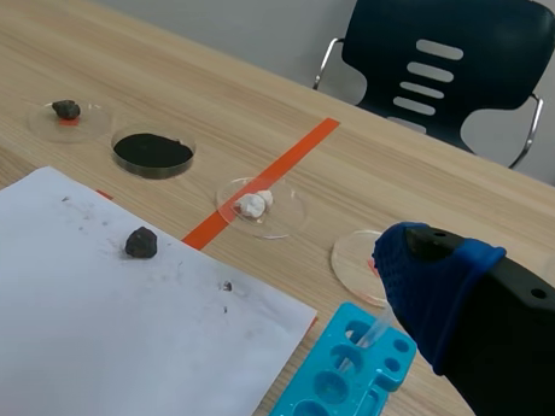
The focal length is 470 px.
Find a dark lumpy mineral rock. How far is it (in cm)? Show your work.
Location: (141, 244)
Endpoints: (140, 228), (140, 258)
Size in pixels = 258 - 228 = 30 px
Physical size ≈ 2.5 cm
Depth = focal length × physical size / size in pixels = 470 × 2.5 / 30 = 39.2 cm
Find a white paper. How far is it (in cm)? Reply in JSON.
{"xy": [109, 374], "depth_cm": 31.2}
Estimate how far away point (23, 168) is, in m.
0.461
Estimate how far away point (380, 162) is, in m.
0.566
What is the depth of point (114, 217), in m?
0.425
